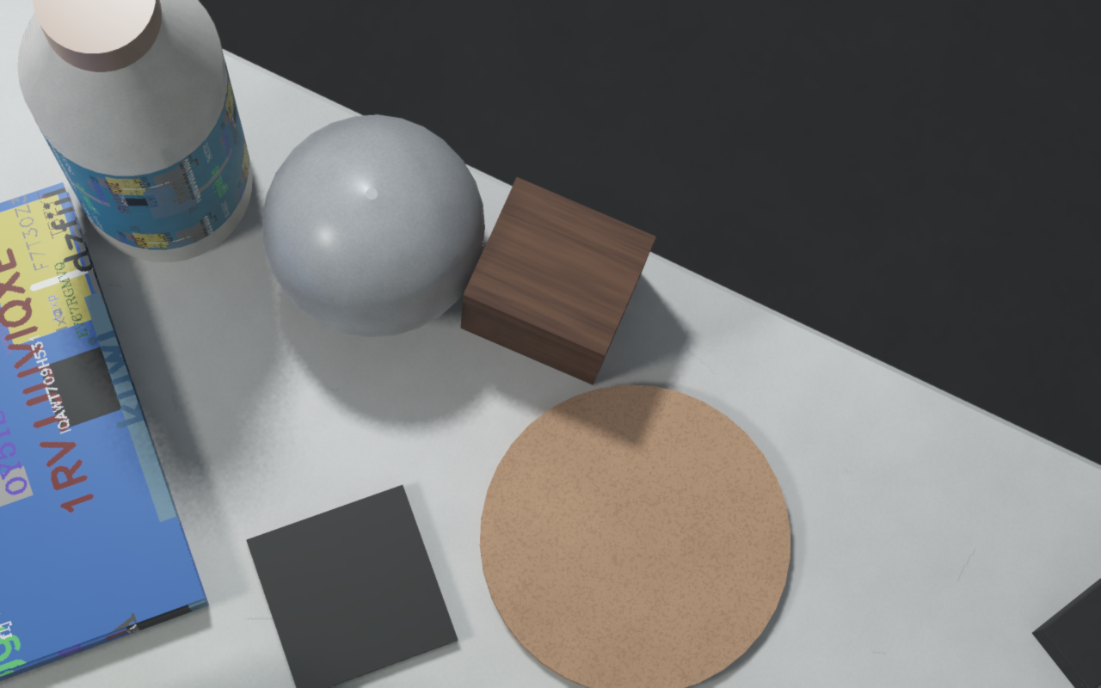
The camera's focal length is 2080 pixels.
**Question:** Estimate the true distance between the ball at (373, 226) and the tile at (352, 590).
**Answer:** ~11.5 cm

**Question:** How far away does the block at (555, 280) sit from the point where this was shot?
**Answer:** ~61.5 cm

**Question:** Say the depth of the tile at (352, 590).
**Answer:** ~62.9 cm

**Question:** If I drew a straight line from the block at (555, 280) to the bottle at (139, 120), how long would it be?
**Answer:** ~13.7 cm

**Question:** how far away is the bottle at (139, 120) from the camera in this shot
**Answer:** ~54.2 cm

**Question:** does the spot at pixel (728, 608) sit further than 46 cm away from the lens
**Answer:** Yep

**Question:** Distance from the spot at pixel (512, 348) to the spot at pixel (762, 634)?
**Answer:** ~11.7 cm

